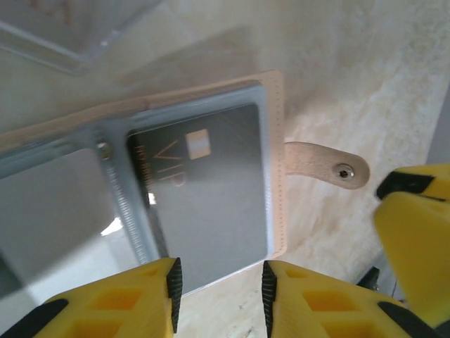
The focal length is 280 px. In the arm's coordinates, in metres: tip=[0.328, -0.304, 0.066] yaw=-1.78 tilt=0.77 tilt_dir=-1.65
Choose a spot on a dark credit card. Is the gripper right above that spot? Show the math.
Dark credit card: pixel (200, 204)
Where the gripper would land: (168, 232)
Gap right in the image ≈ 0.015 m
Gap up in the image ≈ 0.009 m
Image right, in the arm's axes = (cos(yaw), sin(yaw)) = (cos(-1.78), sin(-1.78)) = (-0.208, -0.978)
Image up, in the arm's axes = (-sin(yaw), cos(yaw)) = (0.978, -0.208)
Move = gap right × image right + gap up × image up = 0.015 × (-0.208, -0.978) + 0.009 × (0.978, -0.208) = (0.006, -0.017) m
Target = tip + move = (0.328, -0.304) + (0.006, -0.017) = (0.334, -0.321) m
Distance to move = √(0.006² + (-0.017)²) = 0.018 m
Lined up (within 0.02 m)? 0.018 < 0.02, so yes
